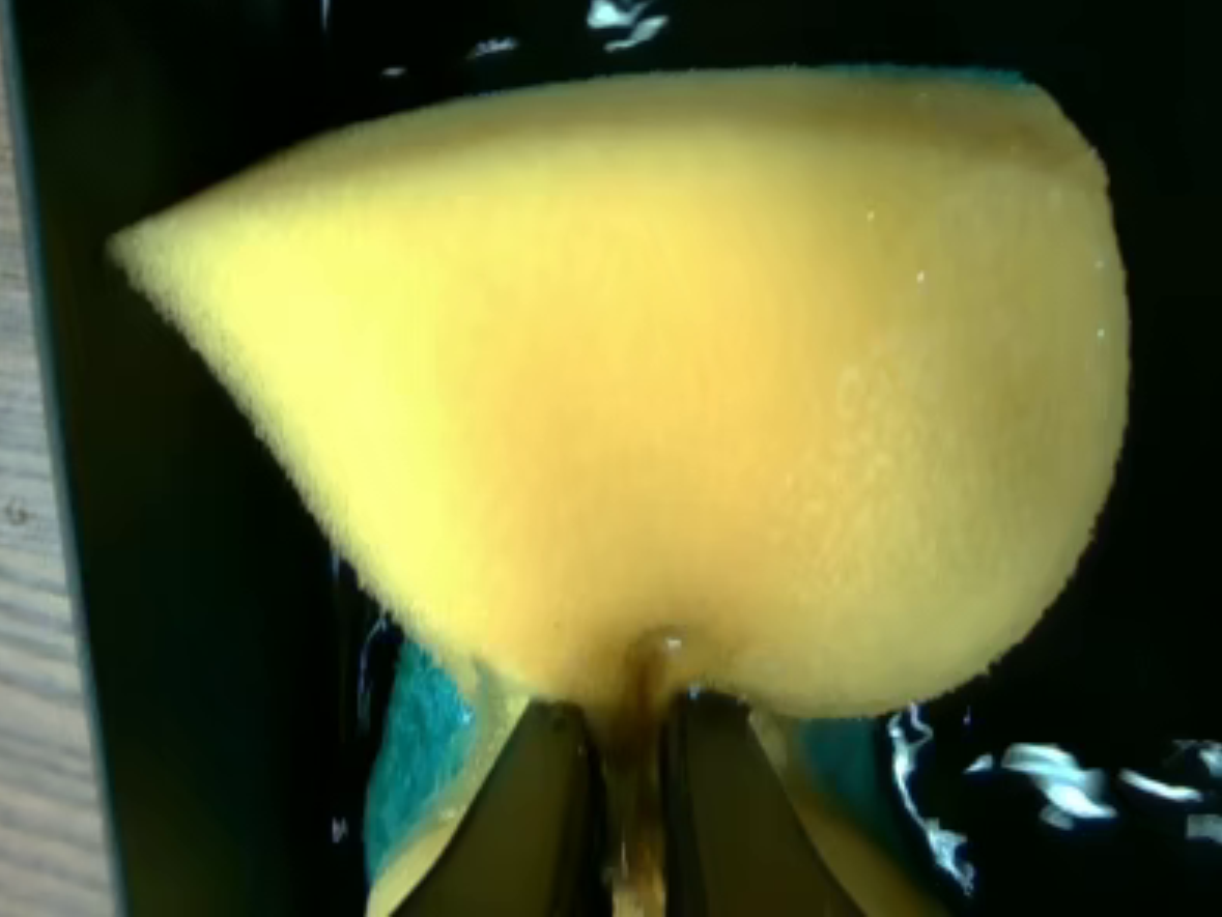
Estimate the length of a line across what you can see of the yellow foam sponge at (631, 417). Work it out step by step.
True size ≈ 5.3 cm
Opposite edges: (602, 78), (658, 716)
Size in the image = √((658 − 602)² + (716 − 78)²) = 640 px
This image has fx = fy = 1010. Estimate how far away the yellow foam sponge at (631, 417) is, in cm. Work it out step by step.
Distance = focal length × true size ÷ size in the image = 1010 × 5.3 ÷ 640 = 8.4 cm
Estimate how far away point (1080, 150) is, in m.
0.088
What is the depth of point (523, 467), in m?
0.081
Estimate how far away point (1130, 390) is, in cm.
9.9
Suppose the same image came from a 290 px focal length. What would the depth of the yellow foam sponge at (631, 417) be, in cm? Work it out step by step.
Distance = focal length × true size ÷ size in the image = 290 × 5.3 ÷ 640 = 2.4 cm
